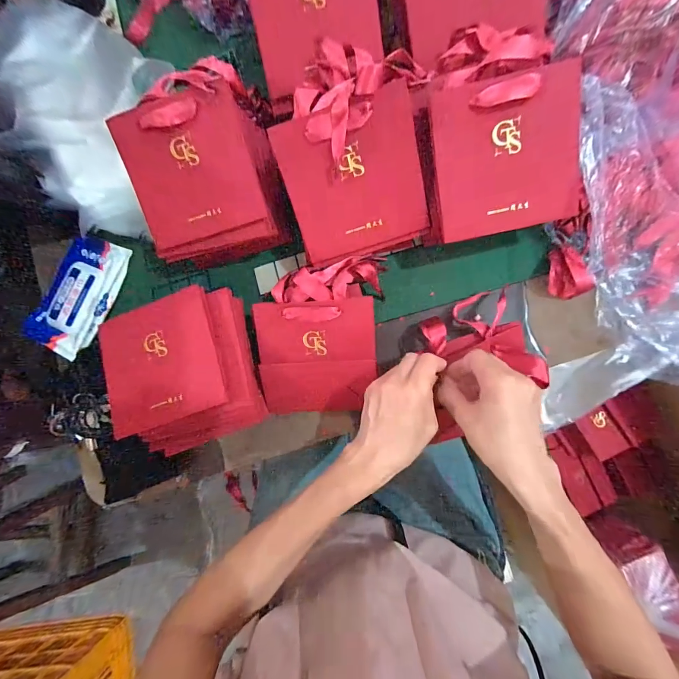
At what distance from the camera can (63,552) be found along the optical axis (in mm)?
783

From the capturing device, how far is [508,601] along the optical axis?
1.316ft

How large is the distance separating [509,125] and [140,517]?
3.777ft

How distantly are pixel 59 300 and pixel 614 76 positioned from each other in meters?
0.704

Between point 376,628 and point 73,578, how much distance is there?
0.938 m

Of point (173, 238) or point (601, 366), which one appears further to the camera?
point (601, 366)

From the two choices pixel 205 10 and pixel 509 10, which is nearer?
pixel 509 10

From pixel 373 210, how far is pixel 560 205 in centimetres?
19.2

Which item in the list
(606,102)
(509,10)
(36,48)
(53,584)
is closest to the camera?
(606,102)

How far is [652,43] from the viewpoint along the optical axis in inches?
11.89

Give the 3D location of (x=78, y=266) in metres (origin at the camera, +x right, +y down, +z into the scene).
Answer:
(-0.356, -0.099, 0.441)

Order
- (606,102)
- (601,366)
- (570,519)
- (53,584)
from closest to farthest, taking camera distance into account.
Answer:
(570,519)
(606,102)
(601,366)
(53,584)

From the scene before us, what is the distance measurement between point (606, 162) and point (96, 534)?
4.044 feet

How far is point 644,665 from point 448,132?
1.616 feet

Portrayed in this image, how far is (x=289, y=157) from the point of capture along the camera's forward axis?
1.081 feet

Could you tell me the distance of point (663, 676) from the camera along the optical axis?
25.8 centimetres

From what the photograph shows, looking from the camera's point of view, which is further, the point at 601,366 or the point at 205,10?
the point at 601,366

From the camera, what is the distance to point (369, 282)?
1.285 feet

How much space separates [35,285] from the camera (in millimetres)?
481

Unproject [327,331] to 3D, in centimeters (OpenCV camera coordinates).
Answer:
(-1.4, -0.9, 37.6)

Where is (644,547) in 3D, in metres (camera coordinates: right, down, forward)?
(0.517, 0.351, 0.547)

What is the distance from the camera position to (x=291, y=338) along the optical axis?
380 millimetres

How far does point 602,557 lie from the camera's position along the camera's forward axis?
27.7cm
